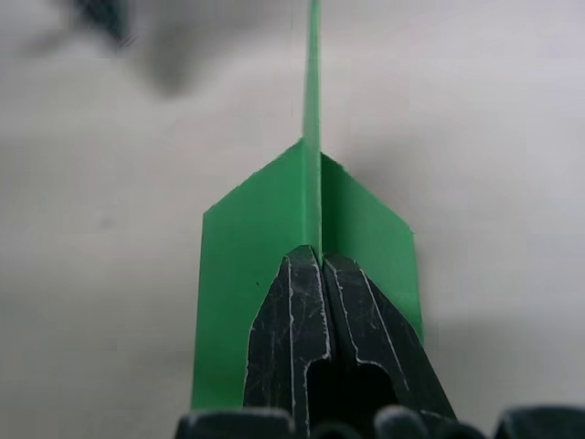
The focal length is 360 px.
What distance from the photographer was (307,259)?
0.266 ft

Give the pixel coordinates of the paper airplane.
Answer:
(271, 273)

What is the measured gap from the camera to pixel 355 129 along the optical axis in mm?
161

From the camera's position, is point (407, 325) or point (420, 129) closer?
point (407, 325)

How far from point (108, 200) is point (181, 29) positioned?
0.317 ft

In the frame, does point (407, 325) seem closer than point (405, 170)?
Yes

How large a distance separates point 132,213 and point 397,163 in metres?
0.116

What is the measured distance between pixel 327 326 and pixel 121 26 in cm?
14.5

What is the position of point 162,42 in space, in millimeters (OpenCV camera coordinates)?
(-67, -89, 181)

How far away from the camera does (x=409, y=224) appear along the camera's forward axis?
14.5 cm

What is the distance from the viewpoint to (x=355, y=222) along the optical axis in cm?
13.2

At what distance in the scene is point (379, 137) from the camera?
0.527 ft

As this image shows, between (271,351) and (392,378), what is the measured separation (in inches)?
0.79

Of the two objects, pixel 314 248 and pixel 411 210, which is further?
pixel 411 210

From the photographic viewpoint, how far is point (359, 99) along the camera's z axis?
0.550ft

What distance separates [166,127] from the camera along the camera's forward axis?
0.166 m

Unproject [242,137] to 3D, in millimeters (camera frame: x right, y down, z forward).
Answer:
(-22, -35, 160)

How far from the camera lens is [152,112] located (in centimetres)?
16.9
